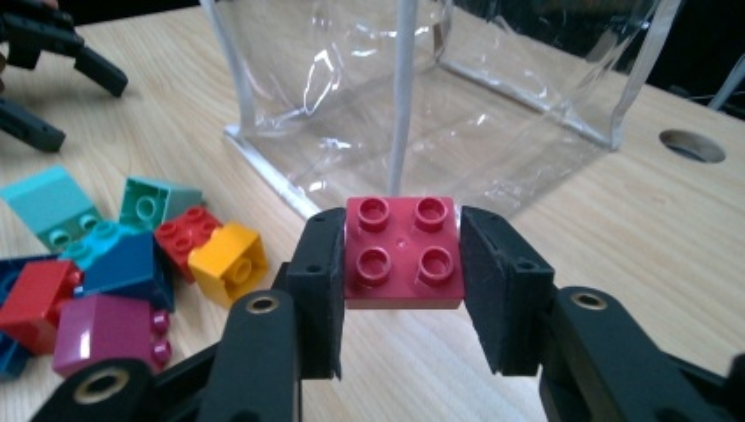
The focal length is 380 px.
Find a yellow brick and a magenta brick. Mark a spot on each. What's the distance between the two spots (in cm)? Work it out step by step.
Yellow brick: pixel (229, 261), depth ≈ 18.2 cm
Magenta brick: pixel (101, 333), depth ≈ 15.6 cm
Difference in the image plane ≈ 5.1 cm
Depth difference = 18.2 − 15.6 = 2.6 cm
Distance = √(difference in the image plane² + depth difference²) = √(5.1² + 2.6²) = 5.7 cm
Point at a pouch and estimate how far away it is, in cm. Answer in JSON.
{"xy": [352, 113], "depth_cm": 33.5}
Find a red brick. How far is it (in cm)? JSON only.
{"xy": [405, 252], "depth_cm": 10.4}
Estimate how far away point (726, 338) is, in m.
0.197
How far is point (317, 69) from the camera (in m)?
0.390
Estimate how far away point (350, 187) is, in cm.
26.7
